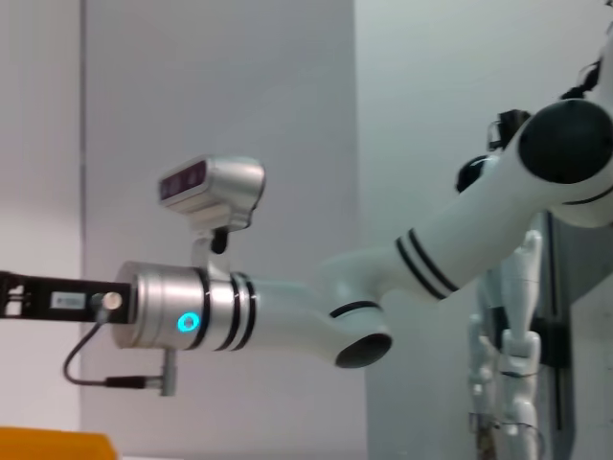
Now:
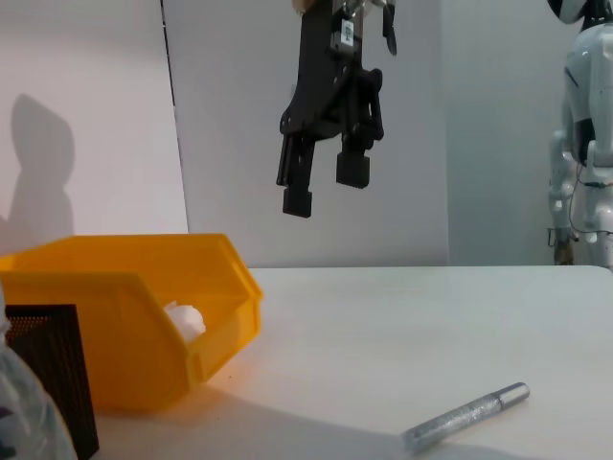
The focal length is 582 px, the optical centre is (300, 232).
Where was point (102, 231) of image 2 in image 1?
out of view
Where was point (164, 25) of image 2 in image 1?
[83, 193]
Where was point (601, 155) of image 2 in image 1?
[516, 345]
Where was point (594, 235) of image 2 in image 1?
[514, 427]
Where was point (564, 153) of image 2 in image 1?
[481, 337]
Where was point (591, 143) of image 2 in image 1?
[506, 331]
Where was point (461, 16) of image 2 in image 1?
[384, 202]
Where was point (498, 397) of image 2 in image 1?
out of view
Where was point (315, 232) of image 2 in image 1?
[222, 423]
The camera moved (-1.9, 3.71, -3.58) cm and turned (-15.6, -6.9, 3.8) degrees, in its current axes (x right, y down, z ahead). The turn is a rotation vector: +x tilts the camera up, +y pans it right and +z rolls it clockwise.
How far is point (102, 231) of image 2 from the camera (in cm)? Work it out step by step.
In image 1: out of view, so can't triangulate
Estimated depth ≈ 70.2 cm
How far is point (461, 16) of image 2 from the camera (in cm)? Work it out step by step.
In image 1: (384, 202)
Lens distortion: small
Corrected for the turn = (384, 202) rotated by (15.6, 6.9, -3.8) degrees = (456, 25)
Parallax in y = 25 − 16 = 9 px, too small to triangulate
Estimated depth ≈ 235.6 cm
